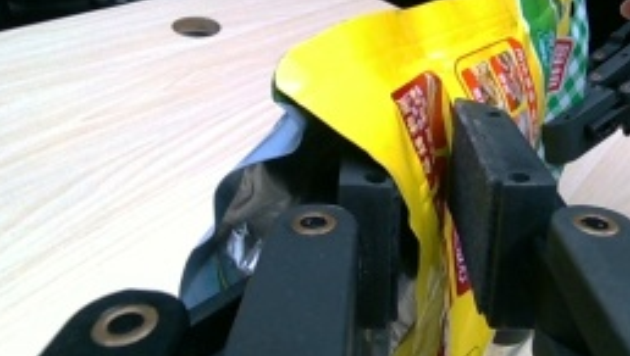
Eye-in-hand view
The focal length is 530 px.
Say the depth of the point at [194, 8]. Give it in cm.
Depth: 61.2 centimetres.

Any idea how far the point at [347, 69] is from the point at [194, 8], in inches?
22.1 inches

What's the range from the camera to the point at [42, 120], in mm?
I'd estimate 434 millimetres.

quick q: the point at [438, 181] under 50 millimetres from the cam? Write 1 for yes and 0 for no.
0

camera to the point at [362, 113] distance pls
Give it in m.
Maybe 0.095 metres.

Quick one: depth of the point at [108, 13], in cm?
It's roughly 58.1 centimetres from the lens.

